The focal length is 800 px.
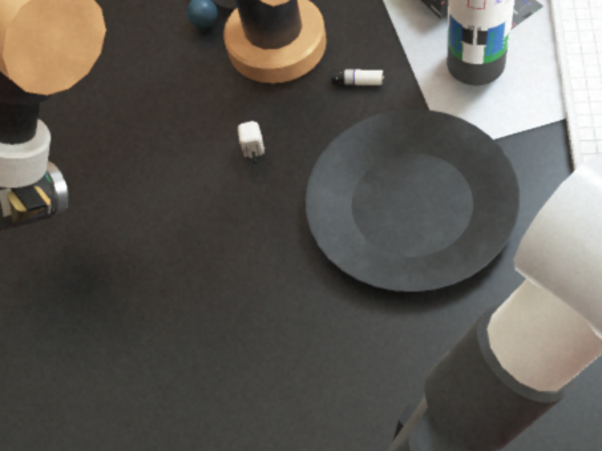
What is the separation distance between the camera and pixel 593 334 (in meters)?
0.331

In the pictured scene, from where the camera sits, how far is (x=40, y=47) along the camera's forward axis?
0.714 metres

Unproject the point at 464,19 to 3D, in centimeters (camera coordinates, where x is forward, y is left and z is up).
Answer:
(92.9, -18.9, 23.7)

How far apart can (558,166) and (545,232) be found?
0.658 meters

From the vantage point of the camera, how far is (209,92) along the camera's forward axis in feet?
3.516

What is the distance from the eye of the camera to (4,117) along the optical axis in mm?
791

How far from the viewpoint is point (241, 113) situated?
1.047 m

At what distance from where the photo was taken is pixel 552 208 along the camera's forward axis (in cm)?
31.9

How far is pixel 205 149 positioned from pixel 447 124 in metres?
0.301

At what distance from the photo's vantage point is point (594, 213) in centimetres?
31.1

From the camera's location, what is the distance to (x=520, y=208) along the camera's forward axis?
92.1 cm

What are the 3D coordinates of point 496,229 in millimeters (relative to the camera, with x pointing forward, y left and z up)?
(890, -220, -4)
